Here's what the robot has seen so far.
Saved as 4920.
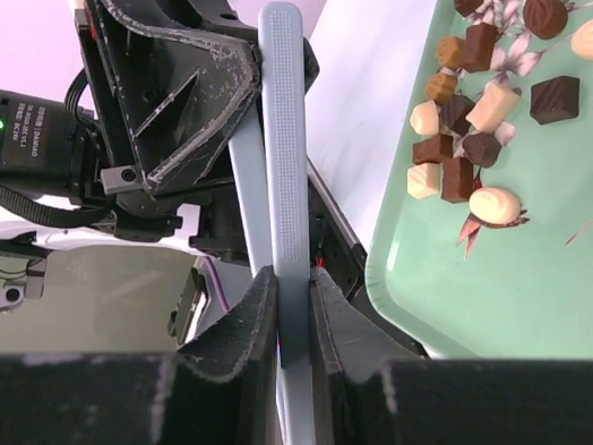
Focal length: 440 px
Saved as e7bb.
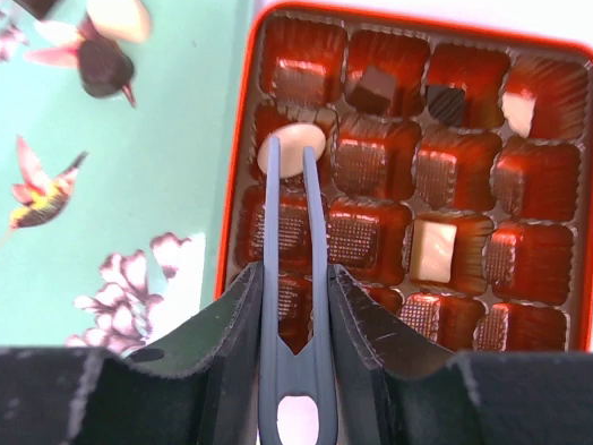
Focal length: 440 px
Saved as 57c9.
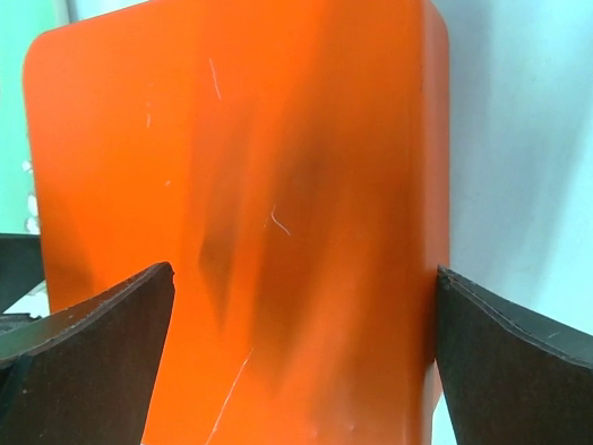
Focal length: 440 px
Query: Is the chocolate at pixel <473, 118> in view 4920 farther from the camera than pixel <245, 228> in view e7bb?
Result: yes
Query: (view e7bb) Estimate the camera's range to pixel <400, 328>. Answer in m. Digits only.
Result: 0.09
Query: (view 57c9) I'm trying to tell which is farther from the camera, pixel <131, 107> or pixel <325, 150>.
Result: pixel <131, 107>
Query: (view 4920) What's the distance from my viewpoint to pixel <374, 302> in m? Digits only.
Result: 0.41
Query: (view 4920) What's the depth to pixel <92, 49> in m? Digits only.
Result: 0.20
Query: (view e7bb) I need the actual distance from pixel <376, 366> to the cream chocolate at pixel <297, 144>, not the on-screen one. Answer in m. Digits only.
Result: 0.17
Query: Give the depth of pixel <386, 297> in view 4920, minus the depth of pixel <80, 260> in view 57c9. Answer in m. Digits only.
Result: 0.21
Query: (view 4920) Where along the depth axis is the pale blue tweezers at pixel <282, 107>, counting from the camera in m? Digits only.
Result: 0.12
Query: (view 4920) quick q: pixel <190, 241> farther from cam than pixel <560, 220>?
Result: yes
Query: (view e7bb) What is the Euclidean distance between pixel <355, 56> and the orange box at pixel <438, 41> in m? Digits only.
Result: 0.04
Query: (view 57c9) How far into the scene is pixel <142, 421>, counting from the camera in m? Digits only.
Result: 0.12
